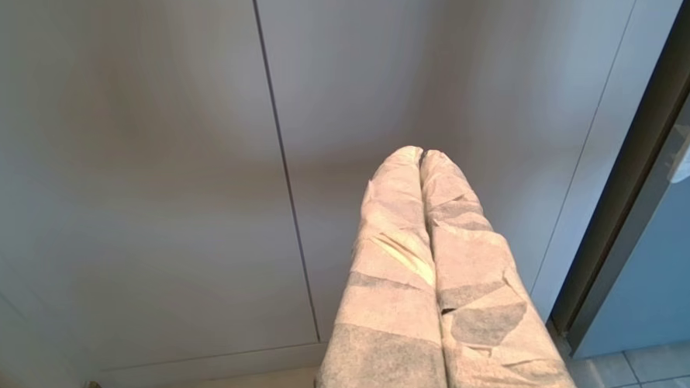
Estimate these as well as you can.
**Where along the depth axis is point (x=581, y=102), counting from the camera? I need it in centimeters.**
Looks like 67.0 cm.

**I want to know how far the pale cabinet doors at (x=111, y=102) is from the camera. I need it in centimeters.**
57.8 cm or so.

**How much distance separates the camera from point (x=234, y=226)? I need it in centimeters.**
Around 74.9 cm.

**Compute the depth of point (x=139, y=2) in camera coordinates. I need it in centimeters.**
Looks like 50.5 cm.

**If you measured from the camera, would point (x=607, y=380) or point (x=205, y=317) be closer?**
The closer one is point (x=205, y=317).

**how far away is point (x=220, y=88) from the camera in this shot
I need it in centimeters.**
Point (x=220, y=88) sits about 58.5 cm away.

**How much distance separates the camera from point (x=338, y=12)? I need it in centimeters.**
That's 53.8 cm.

